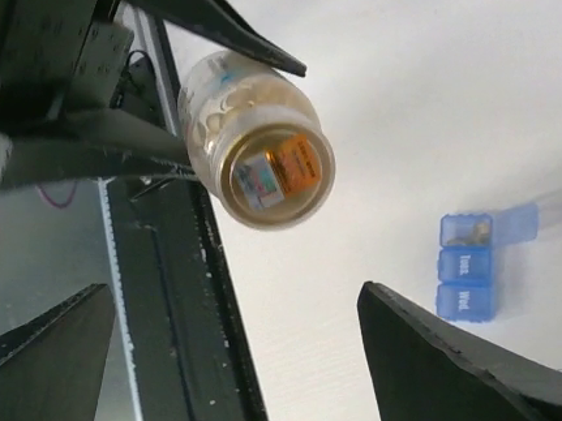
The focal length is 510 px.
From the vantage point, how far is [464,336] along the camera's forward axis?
10.3 cm

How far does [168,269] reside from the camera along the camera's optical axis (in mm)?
560

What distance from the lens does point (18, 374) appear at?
0.08 meters

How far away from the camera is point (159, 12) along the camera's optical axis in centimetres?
17.7

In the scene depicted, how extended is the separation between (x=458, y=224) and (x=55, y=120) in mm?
330

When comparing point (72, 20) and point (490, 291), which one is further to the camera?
point (490, 291)

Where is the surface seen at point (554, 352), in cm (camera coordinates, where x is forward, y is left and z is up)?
(38.4, -20.0, -10.4)

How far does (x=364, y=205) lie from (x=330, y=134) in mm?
88

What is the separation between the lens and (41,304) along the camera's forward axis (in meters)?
0.63

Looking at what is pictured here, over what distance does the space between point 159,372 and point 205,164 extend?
40.2 centimetres

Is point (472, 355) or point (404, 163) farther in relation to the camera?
point (404, 163)

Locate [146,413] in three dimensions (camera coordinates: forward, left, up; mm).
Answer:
(511, 141, -211)

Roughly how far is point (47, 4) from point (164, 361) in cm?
43.0

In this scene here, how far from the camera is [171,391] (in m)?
0.51

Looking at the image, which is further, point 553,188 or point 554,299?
point 553,188

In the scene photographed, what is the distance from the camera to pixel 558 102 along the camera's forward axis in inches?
17.38

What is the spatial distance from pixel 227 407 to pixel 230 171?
0.38m

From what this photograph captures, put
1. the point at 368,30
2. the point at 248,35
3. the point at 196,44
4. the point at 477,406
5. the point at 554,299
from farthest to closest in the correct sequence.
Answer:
the point at 196,44
the point at 368,30
the point at 554,299
the point at 248,35
the point at 477,406

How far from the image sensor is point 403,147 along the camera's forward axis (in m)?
0.49

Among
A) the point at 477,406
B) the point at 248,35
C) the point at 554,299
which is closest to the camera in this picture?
the point at 477,406

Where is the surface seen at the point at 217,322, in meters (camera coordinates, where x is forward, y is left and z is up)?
(0.513, 0.066, -0.113)

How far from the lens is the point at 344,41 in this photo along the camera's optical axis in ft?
1.83

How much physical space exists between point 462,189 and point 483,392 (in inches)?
15.65
